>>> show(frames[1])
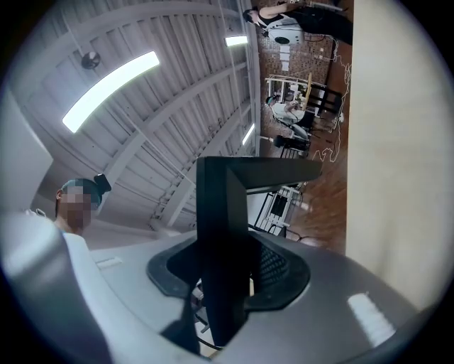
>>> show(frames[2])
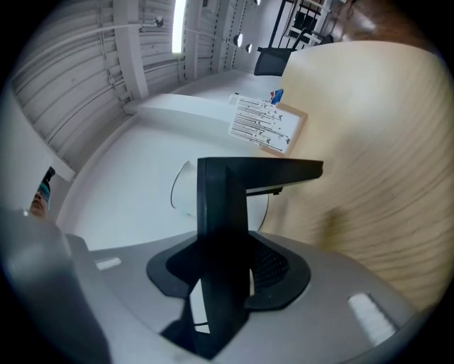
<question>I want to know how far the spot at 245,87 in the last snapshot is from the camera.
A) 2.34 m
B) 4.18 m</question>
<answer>A</answer>
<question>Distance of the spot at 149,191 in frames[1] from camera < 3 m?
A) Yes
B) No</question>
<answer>A</answer>
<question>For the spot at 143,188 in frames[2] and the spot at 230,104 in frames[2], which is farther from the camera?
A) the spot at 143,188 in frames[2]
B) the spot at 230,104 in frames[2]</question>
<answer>B</answer>
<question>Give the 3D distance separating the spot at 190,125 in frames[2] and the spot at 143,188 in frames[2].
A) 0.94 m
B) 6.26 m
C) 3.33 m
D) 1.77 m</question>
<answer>A</answer>
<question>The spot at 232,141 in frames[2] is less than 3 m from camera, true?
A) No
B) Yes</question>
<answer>B</answer>
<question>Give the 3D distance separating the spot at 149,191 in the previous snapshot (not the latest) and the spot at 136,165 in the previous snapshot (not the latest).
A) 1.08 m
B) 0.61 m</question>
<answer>B</answer>
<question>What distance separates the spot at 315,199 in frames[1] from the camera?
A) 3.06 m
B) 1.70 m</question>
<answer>B</answer>
